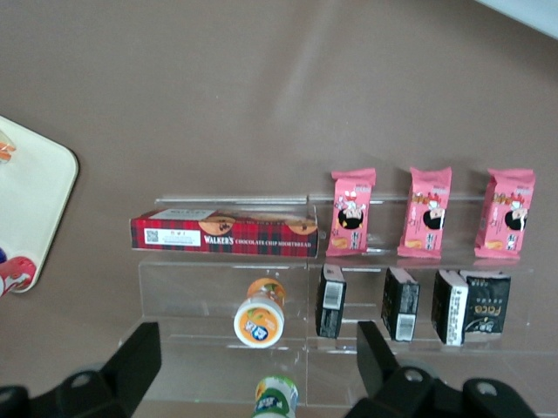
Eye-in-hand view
How far is the tray at pixel (39, 195) from me, looking through this camera, in cm?
Answer: About 55 centimeters
How far away from the viewer does the spot at pixel (289, 213) sit, in cm?
Answer: About 50 centimeters
From the camera's point of view, which is nearer: the spot at pixel (73, 17) or the spot at pixel (49, 361)?
Answer: The spot at pixel (73, 17)
Looking at this photo, what's the depth of the spot at pixel (300, 155), in cm?
Answer: About 51 centimeters
Length of the straight line joining the spot at pixel (300, 155) and the spot at pixel (330, 83), in cm?
Answer: About 12 centimeters
Estimate depth: the spot at pixel (67, 142). Use cm.
Answer: About 53 centimeters
What's the camera depth reading for the spot at pixel (330, 83), in cm?
Answer: About 50 centimeters
